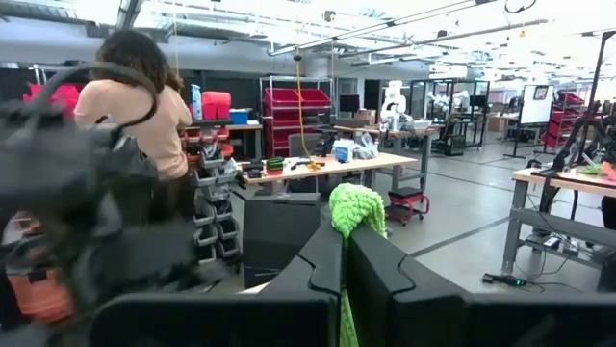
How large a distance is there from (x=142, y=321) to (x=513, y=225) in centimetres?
293.7

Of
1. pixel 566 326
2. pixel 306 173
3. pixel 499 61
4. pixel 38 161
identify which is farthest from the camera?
pixel 499 61

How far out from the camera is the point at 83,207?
223 millimetres

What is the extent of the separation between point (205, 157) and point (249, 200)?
436 mm

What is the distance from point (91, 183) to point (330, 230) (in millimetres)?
205

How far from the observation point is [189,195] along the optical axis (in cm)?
183.9

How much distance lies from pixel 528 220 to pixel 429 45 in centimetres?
407.2

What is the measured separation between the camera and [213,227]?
2329 millimetres

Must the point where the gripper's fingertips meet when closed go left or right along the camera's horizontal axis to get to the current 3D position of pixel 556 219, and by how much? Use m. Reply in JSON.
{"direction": "right", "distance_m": 1.783}

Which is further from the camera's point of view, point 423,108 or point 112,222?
point 423,108

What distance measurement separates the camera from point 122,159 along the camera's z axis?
24.3 cm

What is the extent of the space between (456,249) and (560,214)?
87.2cm

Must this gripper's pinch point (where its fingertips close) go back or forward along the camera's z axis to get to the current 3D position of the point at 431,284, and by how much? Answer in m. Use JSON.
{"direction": "back", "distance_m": 0.049}

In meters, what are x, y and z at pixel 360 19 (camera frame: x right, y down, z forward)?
(0.792, -2.403, 4.776)

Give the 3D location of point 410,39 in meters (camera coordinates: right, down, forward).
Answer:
(1.750, -2.358, 5.344)

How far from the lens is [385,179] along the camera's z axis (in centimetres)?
415.8

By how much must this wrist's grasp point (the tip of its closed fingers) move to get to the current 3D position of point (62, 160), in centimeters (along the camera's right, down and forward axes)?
(-17.2, -2.9, 9.3)

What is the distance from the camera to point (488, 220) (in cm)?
351.0

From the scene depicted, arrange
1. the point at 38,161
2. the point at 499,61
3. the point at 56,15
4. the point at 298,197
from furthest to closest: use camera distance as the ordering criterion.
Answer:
the point at 499,61, the point at 56,15, the point at 298,197, the point at 38,161

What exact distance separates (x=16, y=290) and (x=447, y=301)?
2384mm

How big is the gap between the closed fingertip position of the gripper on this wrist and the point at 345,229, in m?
0.018

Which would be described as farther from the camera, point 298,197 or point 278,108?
point 278,108

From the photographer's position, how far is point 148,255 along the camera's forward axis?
224 mm

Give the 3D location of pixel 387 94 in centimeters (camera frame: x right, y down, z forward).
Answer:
(89.9, -92.8, 357.0)

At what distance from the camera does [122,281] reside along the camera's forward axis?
0.723 ft

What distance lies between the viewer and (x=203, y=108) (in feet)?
7.344

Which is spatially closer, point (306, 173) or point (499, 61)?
point (306, 173)
